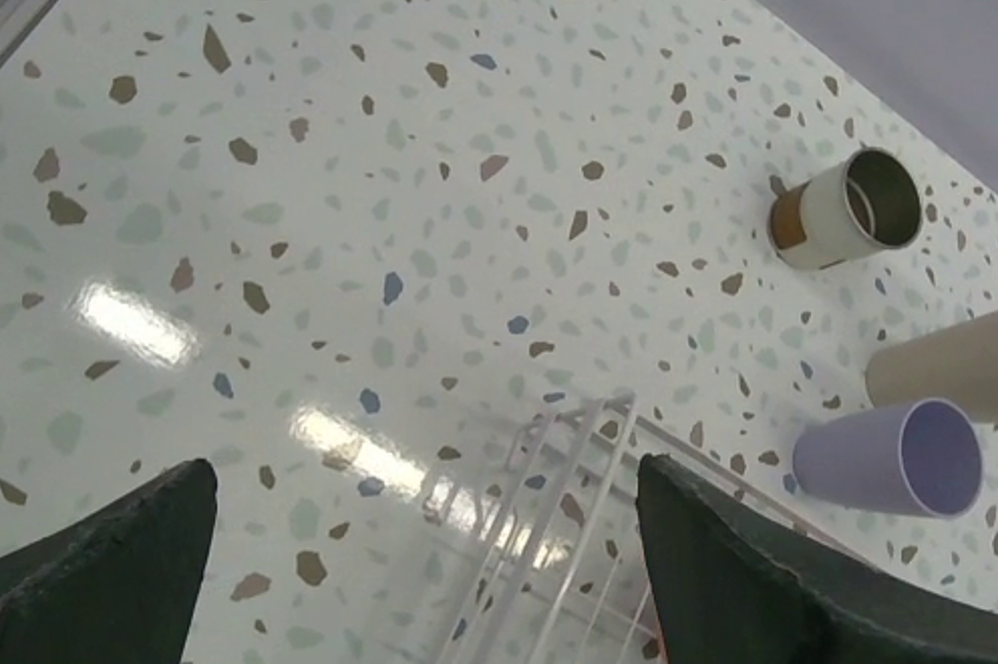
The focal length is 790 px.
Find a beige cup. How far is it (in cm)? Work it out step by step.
Position in the image: (992, 367)
Endpoints: (979, 318), (979, 421)
Span in pixels = 421 - 318 = 103 px
Real span ~ 7.3 cm
Depth = focal length * real span / span in pixels = 790 * 7.3 / 103 = 56.0 cm
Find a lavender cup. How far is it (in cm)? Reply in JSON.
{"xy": [892, 457], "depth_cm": 49.4}
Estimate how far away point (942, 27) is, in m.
0.644
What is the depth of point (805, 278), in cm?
63.0
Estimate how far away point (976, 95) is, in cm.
68.3
